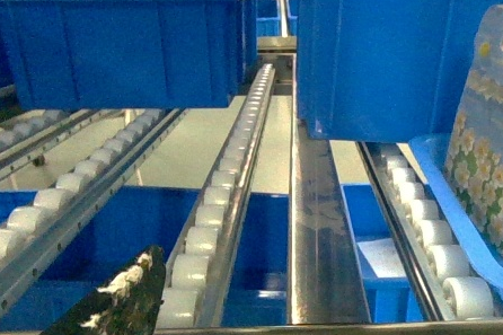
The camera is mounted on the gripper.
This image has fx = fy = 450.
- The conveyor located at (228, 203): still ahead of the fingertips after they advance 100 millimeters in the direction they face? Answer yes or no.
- Yes.
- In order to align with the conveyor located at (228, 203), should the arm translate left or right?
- Left.
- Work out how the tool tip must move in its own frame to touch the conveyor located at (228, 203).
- 83 millimeters left, 162 millimeters down, 239 millimeters forward.
